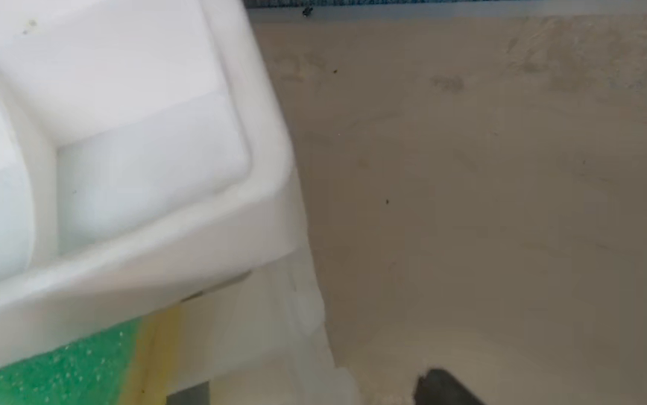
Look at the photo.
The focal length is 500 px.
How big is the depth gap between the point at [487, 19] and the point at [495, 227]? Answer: 0.086 m.
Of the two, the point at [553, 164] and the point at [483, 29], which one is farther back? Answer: The point at [483, 29].
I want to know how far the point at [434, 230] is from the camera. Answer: 0.365 m.
